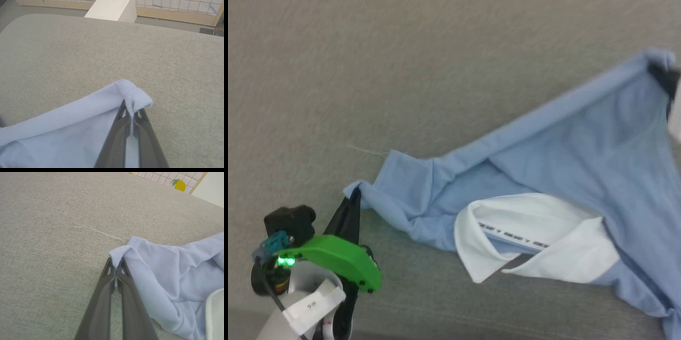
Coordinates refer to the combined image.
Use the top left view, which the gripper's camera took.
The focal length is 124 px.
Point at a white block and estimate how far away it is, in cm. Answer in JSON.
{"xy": [112, 10], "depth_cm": 67.6}
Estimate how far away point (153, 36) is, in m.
0.267
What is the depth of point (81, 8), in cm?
91.8
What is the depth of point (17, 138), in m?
0.191
